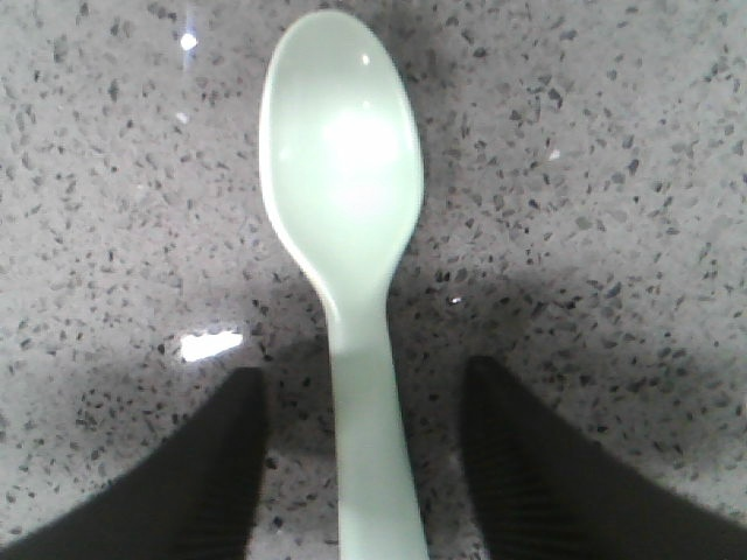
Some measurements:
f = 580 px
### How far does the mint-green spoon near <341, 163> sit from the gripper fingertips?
49 millimeters

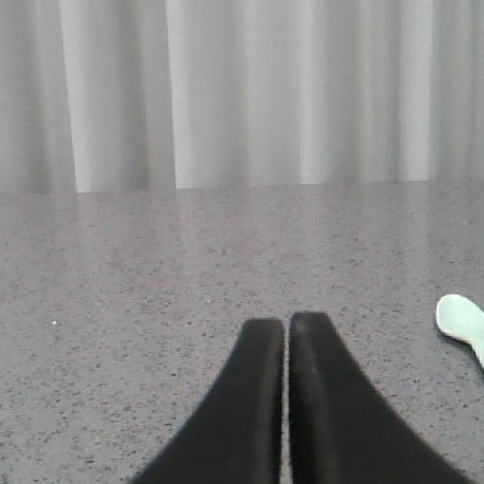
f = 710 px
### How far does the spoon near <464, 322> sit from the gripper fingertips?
331 millimeters

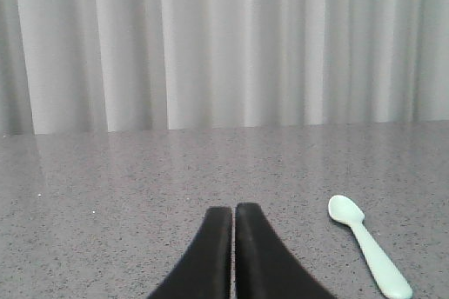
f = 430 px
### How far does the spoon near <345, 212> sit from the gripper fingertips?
327 millimeters

